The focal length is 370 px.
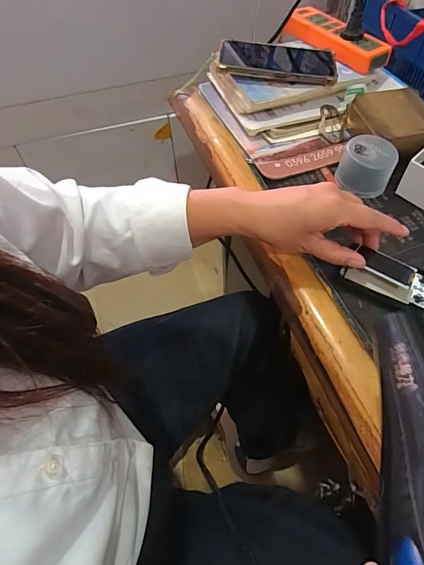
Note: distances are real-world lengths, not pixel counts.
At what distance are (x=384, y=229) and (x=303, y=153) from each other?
0.193 m

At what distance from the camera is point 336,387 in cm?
33.7

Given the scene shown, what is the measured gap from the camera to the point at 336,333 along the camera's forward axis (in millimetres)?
351

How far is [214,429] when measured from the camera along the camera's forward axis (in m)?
0.651

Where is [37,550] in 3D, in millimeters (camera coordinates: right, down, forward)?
(-93, 144, 221)

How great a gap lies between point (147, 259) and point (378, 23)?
0.543m

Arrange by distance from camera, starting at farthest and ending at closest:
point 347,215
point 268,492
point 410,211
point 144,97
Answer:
point 144,97, point 268,492, point 410,211, point 347,215

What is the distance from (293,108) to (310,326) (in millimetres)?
328

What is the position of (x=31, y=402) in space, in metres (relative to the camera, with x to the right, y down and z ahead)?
(-0.114, 0.075, 0.252)

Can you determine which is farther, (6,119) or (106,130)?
(106,130)

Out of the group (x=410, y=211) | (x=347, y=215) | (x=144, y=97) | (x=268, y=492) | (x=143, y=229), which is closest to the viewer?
(x=347, y=215)

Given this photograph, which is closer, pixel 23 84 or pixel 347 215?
pixel 347 215

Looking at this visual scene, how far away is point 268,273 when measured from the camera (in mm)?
408

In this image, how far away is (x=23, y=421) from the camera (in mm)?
245

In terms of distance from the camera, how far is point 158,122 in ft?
3.273

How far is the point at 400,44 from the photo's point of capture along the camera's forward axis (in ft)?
1.674

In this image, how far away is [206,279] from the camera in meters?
1.310

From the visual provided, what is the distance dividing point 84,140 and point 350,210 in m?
0.883

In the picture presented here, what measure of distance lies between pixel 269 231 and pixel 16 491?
10.11 inches

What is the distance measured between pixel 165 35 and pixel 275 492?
0.947 meters

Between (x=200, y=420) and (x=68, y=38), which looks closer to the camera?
(x=200, y=420)

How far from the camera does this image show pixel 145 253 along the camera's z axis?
1.259 feet

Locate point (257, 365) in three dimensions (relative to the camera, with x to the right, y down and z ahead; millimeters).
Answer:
(86, 150, 695)
